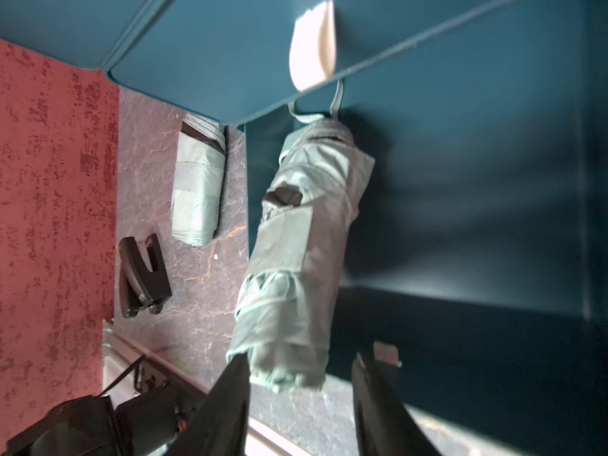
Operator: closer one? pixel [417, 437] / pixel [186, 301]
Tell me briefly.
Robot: Pixel [417, 437], I think.
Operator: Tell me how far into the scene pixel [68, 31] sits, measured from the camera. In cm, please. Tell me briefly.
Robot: 8.8 centimeters.
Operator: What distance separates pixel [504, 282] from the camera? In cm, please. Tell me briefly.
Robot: Maybe 14.8 centimeters.
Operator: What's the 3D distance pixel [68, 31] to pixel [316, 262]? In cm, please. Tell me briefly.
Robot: Close to 12.4 centimeters.
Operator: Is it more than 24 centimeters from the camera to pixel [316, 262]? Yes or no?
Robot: no
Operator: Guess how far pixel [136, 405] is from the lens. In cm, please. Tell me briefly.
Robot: It's 30.5 centimeters away.
